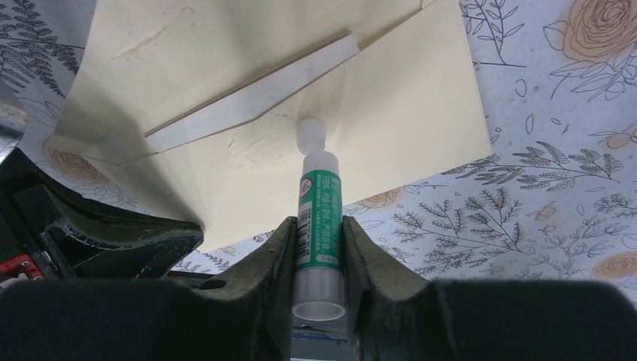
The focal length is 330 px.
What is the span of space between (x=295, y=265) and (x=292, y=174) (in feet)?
0.299

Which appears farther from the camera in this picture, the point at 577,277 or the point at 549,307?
the point at 577,277

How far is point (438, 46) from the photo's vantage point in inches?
5.92

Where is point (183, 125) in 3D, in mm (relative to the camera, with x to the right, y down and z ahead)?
(-77, -33, 181)

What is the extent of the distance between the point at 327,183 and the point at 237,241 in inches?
5.27

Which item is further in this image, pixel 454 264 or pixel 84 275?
pixel 454 264

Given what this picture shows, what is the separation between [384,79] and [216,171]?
114 millimetres

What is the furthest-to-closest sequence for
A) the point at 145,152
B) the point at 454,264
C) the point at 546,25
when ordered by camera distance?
the point at 454,264 → the point at 145,152 → the point at 546,25

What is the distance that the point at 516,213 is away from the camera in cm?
22.4

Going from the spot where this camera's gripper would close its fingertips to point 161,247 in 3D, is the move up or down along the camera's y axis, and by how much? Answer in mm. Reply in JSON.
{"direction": "down", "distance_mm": 20}

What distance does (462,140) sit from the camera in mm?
184

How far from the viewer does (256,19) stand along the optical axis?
14.4 centimetres

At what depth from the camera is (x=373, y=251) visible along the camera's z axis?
0.329ft

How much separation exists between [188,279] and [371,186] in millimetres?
192

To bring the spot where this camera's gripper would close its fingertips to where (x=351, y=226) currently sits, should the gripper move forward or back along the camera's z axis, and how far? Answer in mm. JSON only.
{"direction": "back", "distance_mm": 21}

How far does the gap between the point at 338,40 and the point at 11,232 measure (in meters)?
0.147

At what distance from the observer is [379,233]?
9.45 inches

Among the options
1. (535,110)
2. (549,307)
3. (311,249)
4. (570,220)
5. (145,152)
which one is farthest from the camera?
(570,220)

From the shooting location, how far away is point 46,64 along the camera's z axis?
15.9 cm

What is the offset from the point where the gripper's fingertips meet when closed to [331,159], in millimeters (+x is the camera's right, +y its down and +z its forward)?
(6, -30, 4)

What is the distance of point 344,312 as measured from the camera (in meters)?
0.114

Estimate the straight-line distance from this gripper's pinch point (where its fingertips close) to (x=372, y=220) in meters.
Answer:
0.090

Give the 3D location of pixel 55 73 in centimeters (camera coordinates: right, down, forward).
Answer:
(-13.4, -5.6, 16.2)

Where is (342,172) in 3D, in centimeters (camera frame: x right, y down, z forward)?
(1.3, -0.7, 20.2)

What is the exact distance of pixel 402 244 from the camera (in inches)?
9.75

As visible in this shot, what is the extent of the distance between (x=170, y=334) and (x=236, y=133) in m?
0.160

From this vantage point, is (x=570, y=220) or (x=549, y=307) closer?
(x=549, y=307)
